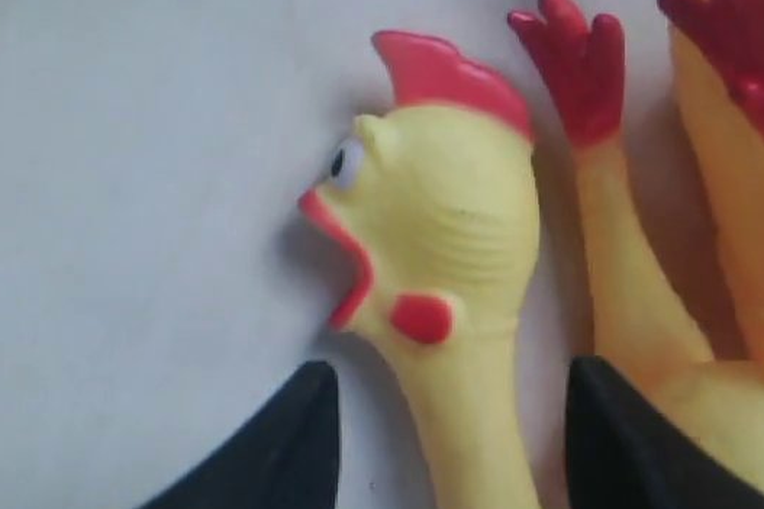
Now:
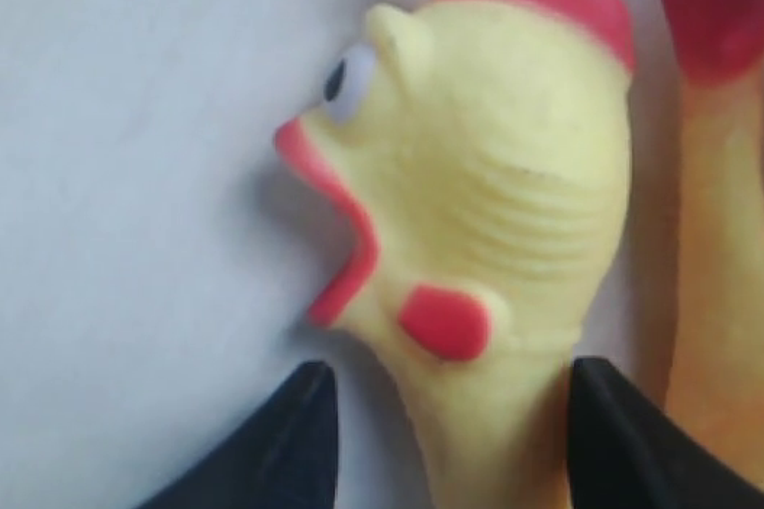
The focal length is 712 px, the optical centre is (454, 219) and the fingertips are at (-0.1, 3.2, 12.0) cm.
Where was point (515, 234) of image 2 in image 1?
[464, 254]
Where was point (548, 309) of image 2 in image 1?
[492, 304]
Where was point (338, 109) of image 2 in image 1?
[340, 182]
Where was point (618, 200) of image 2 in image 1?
[532, 227]
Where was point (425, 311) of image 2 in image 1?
[407, 312]
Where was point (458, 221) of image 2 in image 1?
[424, 249]
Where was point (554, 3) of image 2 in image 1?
[475, 104]
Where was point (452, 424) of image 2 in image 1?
[434, 392]
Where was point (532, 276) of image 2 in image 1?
[478, 282]
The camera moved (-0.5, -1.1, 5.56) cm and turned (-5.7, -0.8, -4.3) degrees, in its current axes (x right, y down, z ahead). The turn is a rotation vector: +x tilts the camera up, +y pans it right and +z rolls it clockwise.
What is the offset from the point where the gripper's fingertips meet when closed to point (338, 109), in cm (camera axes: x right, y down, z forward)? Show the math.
Same point in image 1: (340, 182)
Lens distortion: small, but the shift is too small to rely on once the turn is undone
Depth ≈ 10.5 cm
Right of the camera = (x - centre x) * depth / focal length = (338 - 454) * 10.5 / 712 = -1.7 cm
Down from the camera = (y - centre y) * depth / focal length = (109 - 219) * 10.5 / 712 = -1.6 cm
From the fingertips = (right, down, depth) - fingertips = (-1.7, -1.6, 10.5) - (-0.1, 3.2, 12.0) = (-1.6, -4.8, -1.5) cm
Would the fingertips close on that exact spot? no
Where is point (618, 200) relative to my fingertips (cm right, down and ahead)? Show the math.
Same point in image 1: (532, 227)
Lens distortion: small
With the camera's turn undone = (532, 227) rotated by (5.7, 0.8, 4.3) degrees = (544, 162)
Disparity in x = 544 - 618 = -74 px
Pixels from centre = 544 - 454 = 90 px
Depth = (focal length * move right - pixels from centre * move ahead) / disparity = (712 * (-0.5) - 90 * 5.56) / (-74) = (-356 - 500.4) / (-74) = -856.4 / (-74) = 11.6 cm
Right of the camera = (x - centre x) * depth / focal length = (618 - 454) * 11.6 / 712 = 2.7 cm
Down from the camera = (y - centre y) * depth / focal length = (200 - 219) * 11.6 / 712 = -0.3 cm
From the fingertips = (right, down, depth) - fingertips = (2.7, -0.3, 11.6) - (-0.1, 3.2, 12.0) = (2.8, -3.5, -0.4) cm
Would the fingertips close on that exact spot? no
